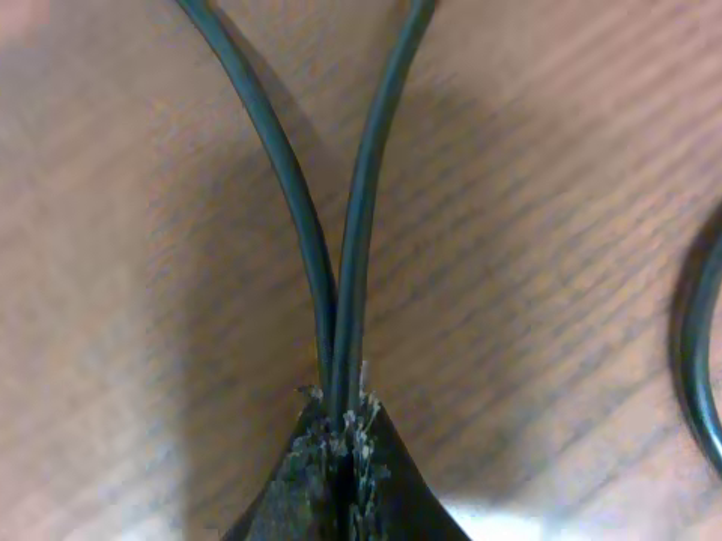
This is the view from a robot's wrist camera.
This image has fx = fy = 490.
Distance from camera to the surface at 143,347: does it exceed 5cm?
yes
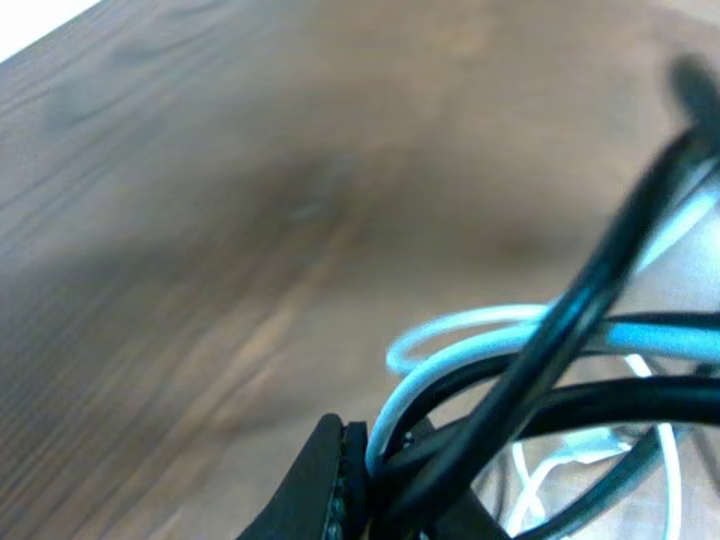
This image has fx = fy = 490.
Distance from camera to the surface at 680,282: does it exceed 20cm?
yes
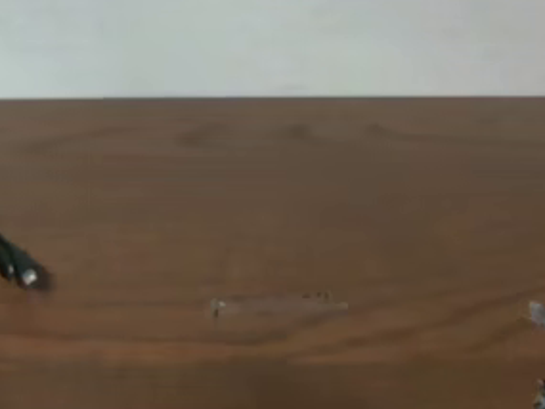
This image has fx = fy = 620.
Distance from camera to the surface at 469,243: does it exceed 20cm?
yes
